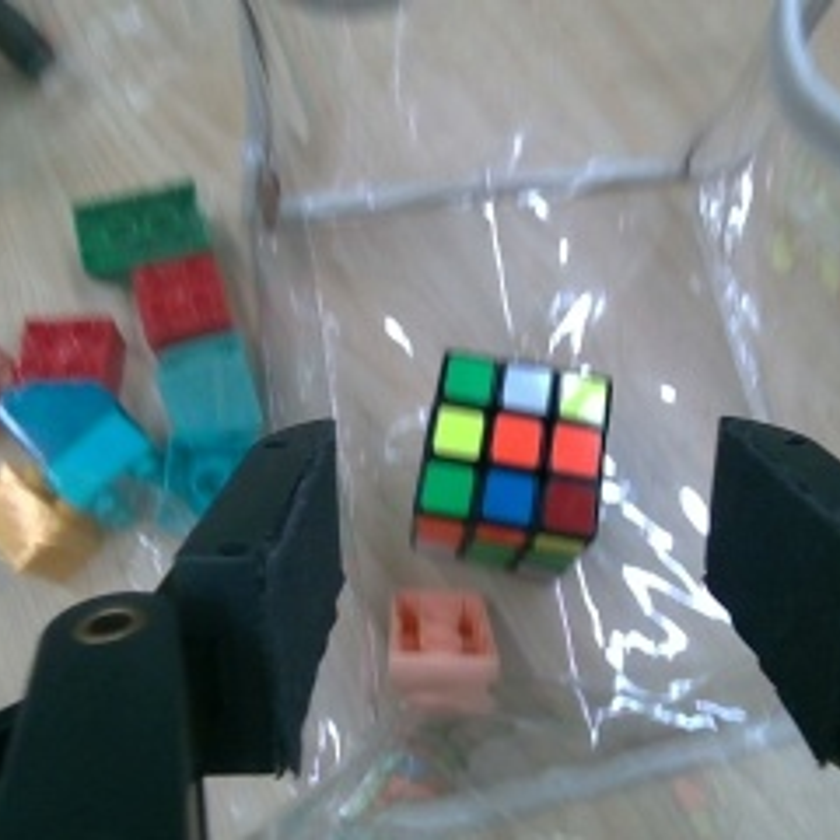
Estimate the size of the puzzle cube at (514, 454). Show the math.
Physical size ~ 6.9 cm
Edges: (498, 564), (529, 364)
Apparent size = sqrt((529 - 498)**2 + (564 - 364)**2) = 202 px
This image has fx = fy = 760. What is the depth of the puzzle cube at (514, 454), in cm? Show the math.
Distance from the camera = focal length * physical size / apparent size = 760 * 6.9 / 202 = 26.0 cm
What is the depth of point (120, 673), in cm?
5.9
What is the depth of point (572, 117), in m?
0.37
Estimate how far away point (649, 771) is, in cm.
26.1
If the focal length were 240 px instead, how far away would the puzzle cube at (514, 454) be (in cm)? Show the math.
Distance from the camera = focal length * physical size / apparent size = 240 * 6.9 / 202 = 8.2 cm
